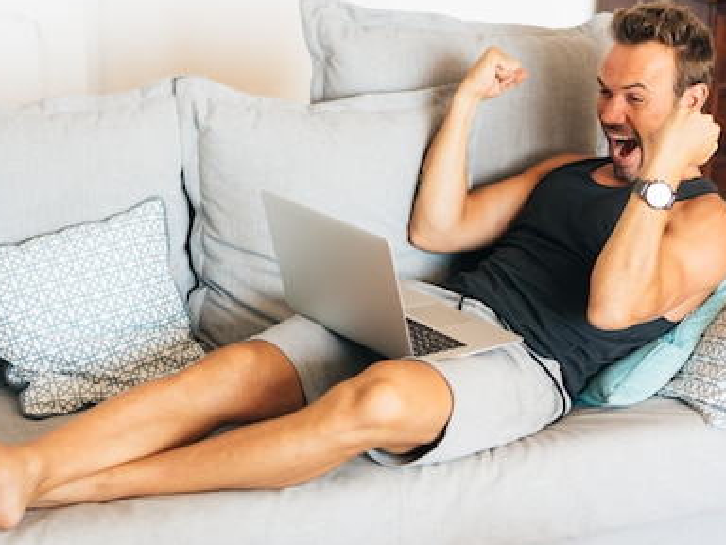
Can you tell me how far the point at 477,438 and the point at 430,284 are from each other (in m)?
0.44

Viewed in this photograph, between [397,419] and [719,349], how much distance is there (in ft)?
1.94

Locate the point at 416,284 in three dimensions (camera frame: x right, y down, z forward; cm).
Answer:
(10, 2, 265)

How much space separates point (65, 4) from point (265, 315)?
4.52 feet

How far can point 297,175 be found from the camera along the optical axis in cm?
263

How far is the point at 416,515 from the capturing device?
2.21 m

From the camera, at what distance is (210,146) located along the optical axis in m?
2.63

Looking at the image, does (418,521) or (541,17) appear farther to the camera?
(541,17)

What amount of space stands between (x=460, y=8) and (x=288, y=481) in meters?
2.20

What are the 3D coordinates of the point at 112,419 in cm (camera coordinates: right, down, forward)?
(-38, 22, 224)

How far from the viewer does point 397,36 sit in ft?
9.22

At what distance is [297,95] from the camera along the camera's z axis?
3.97m

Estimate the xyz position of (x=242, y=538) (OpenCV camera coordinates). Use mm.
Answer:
(-173, 384, 2109)

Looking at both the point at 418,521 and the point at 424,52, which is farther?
the point at 424,52

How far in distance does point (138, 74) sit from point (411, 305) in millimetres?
1529

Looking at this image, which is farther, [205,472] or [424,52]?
[424,52]

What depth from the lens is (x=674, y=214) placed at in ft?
8.08

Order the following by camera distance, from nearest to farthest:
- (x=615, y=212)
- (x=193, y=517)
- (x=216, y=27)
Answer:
1. (x=193, y=517)
2. (x=615, y=212)
3. (x=216, y=27)

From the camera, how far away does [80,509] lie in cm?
211

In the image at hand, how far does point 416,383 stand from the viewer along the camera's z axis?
88.1 inches

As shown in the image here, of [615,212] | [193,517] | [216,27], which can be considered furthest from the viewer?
[216,27]

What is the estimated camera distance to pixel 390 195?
2689 millimetres

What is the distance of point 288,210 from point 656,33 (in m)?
0.71
